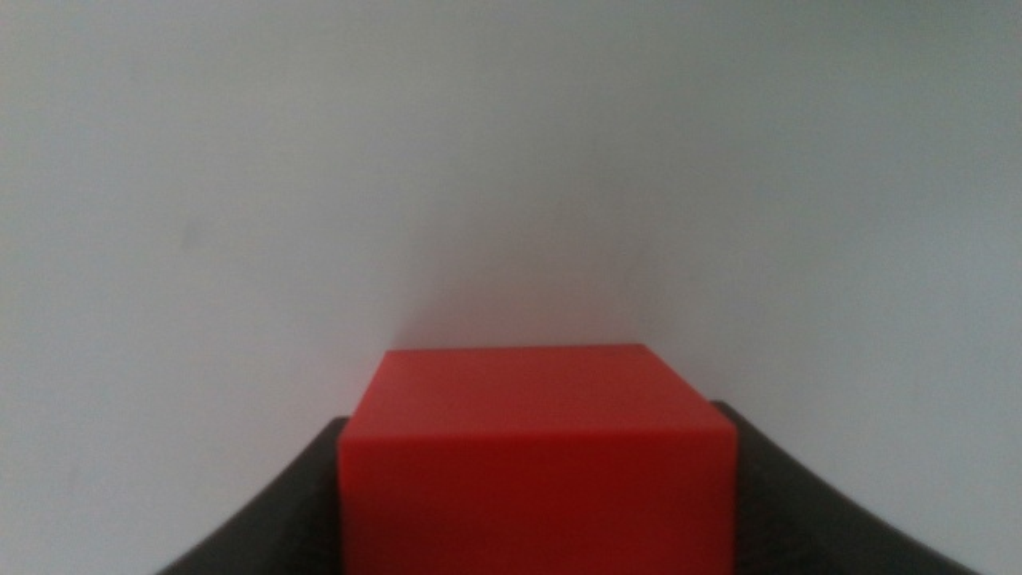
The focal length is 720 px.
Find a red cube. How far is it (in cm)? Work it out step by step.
Pixel: (537, 457)
Opposite edges: (339, 460), (735, 460)
Apparent span = 735 − 339 = 396 px
Real span ≈ 5.3 cm
Distance = focal length × real span / apparent span = 720 × 5.3 / 396 = 9.6 cm
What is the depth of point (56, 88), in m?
0.131
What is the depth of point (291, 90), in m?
0.133
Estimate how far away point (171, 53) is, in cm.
13.1
